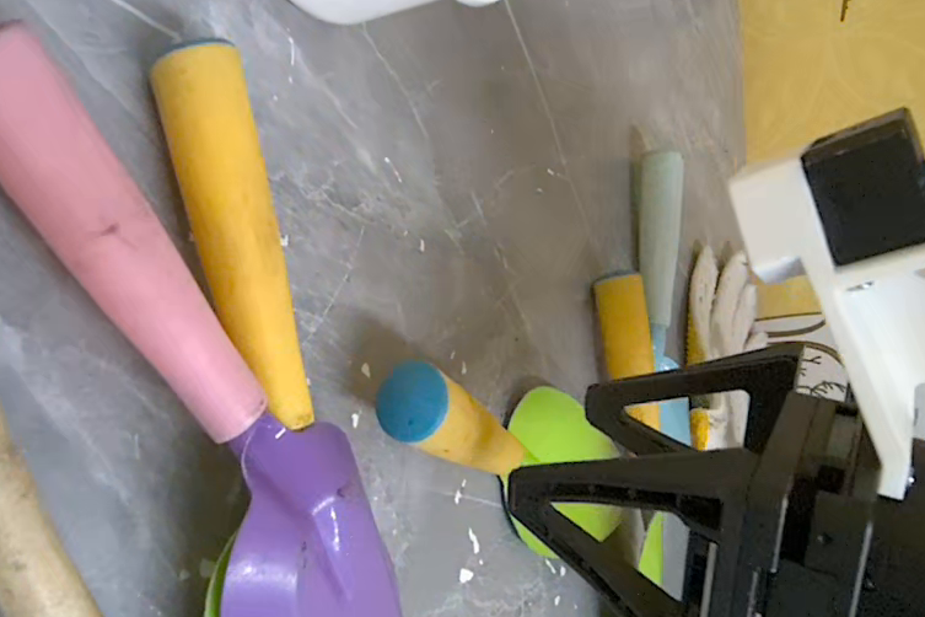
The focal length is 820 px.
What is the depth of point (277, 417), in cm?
21.8
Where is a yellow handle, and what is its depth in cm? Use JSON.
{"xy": [202, 80], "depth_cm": 21.8}
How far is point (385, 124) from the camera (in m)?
0.316
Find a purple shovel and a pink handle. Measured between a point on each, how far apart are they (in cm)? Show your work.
Purple shovel: pixel (308, 581), depth ≈ 21.8 cm
Pink handle: pixel (5, 95), depth ≈ 17.3 cm
Difference across the image ≈ 12.5 cm
Depth difference = 21.8 - 17.3 = 4.5 cm
Distance = sqrt(difference across the image^2 + depth difference^2) = sqrt(12.5^2 + 4.5^2) = 13.3 cm
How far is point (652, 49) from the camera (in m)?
0.562
